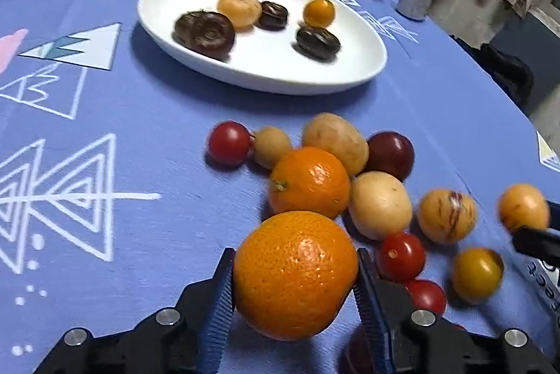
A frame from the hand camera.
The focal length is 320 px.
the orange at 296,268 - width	4.0 centimetres
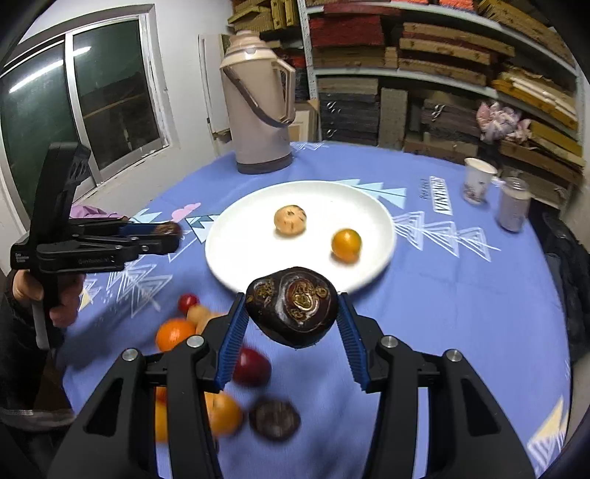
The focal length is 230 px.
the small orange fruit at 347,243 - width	3.5 centimetres
